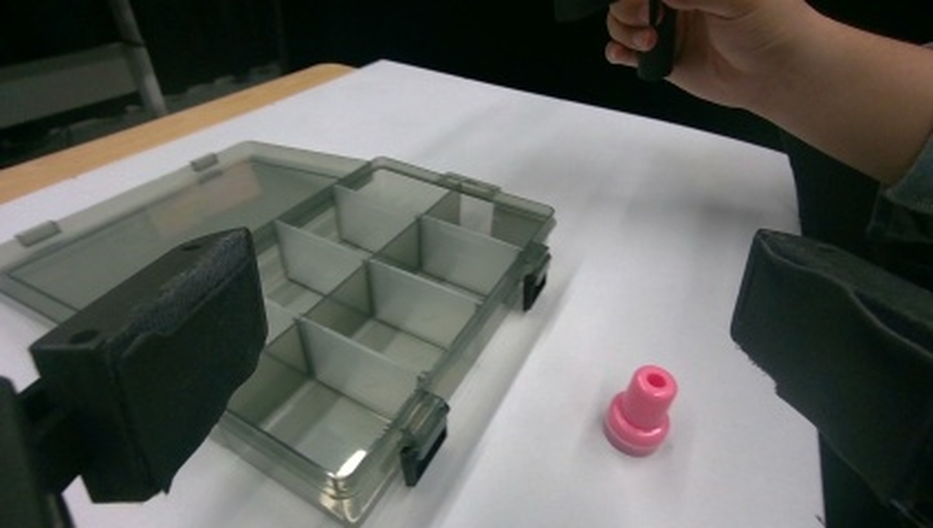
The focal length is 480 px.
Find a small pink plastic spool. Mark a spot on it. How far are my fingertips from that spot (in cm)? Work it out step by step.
Where the fingertips would meet: at (510, 291), depth: about 11.2 cm
Small pink plastic spool: at (637, 423), depth: about 19.9 cm
Ahead = object depth - fingertip depth = 19.9 - 11.2 = 8.7 cm
Right of the fingertips: about 6.2 cm
Down from the fingertips: about 6.1 cm
Straight-line distance = sqrt(ahead^2 + right^2 + down^2) = sqrt(8.7^2 + 6.2^2 + 6.1^2) = 12.3 cm
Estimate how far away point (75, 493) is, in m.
0.180
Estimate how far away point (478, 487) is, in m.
0.191
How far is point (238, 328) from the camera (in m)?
0.073
